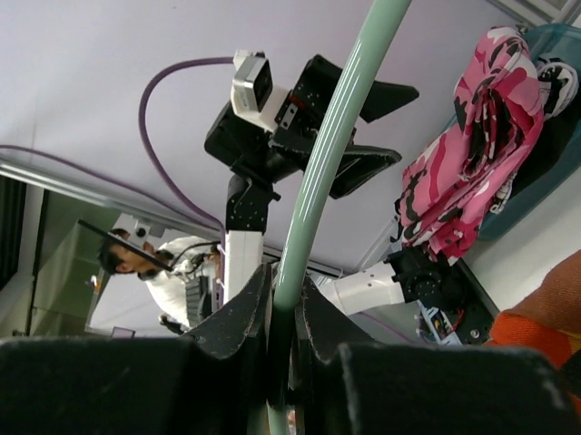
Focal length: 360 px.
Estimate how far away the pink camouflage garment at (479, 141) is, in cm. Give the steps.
Physical size ≈ 31.7 cm
Opposite edges: (420, 245), (529, 56)
Size in the image = √((529 − 420)² + (245 − 56)²) = 218 px
Distance from the camera = focal length × physical size ÷ size in the image = 360 × 31.7 ÷ 218 = 52.3 cm
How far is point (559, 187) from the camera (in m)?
0.543
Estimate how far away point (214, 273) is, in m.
0.908
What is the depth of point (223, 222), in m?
0.889
